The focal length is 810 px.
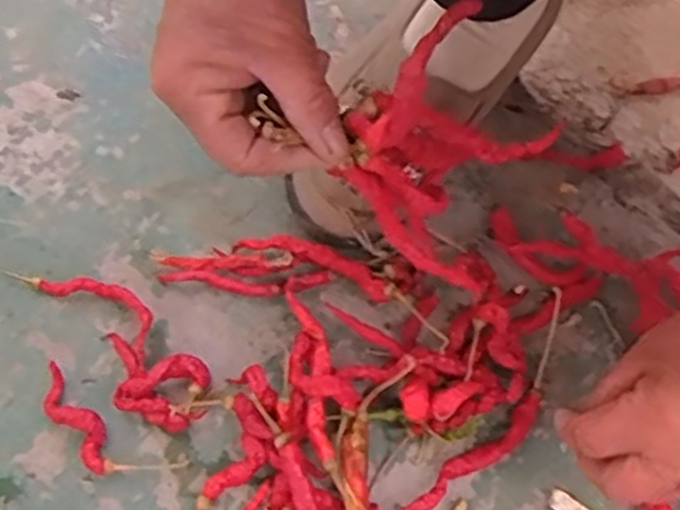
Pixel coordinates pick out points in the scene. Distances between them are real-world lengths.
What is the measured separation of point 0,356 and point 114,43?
0.672 feet

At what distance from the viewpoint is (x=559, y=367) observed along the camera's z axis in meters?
0.451

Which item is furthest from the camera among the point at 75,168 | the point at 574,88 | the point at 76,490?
the point at 574,88

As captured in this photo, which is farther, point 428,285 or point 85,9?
point 85,9

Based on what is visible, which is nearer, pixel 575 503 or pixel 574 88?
pixel 575 503

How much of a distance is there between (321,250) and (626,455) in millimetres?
187

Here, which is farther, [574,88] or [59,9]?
[574,88]

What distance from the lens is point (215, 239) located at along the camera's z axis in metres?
0.461

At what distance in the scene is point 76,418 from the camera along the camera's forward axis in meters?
0.413

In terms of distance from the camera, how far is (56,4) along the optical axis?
510 mm

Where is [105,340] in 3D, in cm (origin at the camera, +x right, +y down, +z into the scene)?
(-13.0, 4.7, 44.3)

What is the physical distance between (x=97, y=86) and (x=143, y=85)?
0.028 meters

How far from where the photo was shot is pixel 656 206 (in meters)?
0.490

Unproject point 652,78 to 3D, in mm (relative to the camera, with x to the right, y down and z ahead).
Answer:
(236, -133, 618)

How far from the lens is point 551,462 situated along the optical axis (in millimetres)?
431

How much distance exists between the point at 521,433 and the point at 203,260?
0.198 m

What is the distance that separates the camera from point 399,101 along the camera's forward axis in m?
0.314

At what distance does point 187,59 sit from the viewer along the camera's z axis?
0.975 ft

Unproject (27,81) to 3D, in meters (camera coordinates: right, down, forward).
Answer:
(-0.193, -0.107, 0.492)

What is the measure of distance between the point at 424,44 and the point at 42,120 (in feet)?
0.901

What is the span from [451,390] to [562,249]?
0.356 ft

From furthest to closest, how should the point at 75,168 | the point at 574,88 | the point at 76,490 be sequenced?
1. the point at 574,88
2. the point at 75,168
3. the point at 76,490

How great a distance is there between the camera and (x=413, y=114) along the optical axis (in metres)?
0.316
